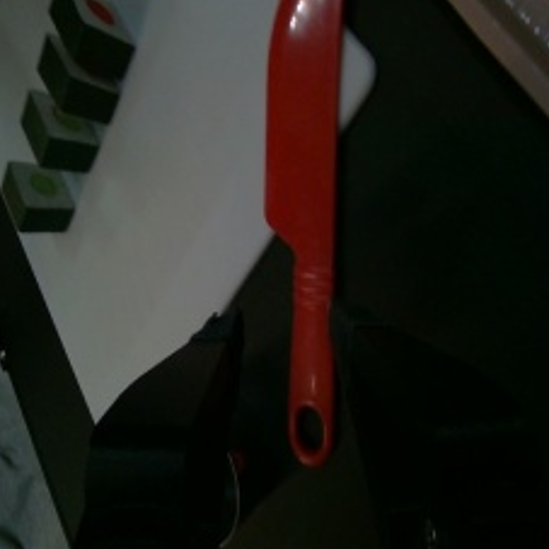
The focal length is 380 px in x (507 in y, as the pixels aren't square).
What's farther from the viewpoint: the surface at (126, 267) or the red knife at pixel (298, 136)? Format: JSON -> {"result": "surface at (126, 267)"}
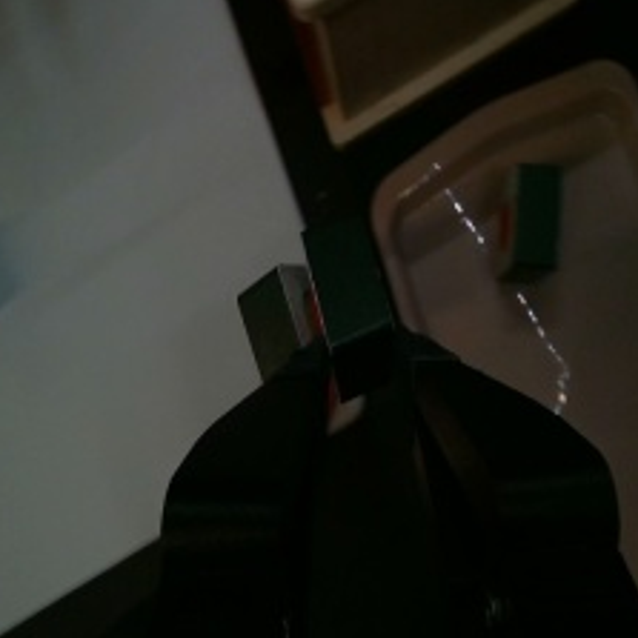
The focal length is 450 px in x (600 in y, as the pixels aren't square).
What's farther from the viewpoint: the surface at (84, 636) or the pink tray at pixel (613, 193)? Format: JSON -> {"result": "surface at (84, 636)"}
